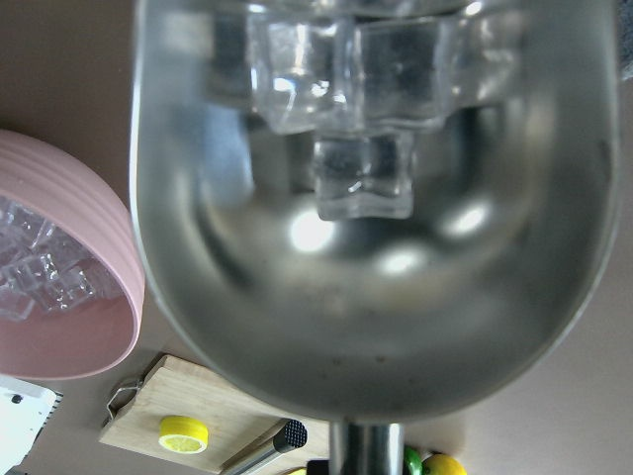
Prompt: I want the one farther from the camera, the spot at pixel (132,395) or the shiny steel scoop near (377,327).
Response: the spot at pixel (132,395)

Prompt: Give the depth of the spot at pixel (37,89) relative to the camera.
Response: 11.3 inches

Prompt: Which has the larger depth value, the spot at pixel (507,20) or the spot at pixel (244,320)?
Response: the spot at pixel (507,20)

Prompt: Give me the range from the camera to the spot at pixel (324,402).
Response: 3.1 inches

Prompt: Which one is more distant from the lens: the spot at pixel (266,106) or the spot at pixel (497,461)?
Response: the spot at pixel (497,461)

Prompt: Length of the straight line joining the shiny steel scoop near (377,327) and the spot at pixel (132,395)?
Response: 21.6 inches

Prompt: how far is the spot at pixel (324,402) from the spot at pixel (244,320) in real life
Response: 1.0 inches

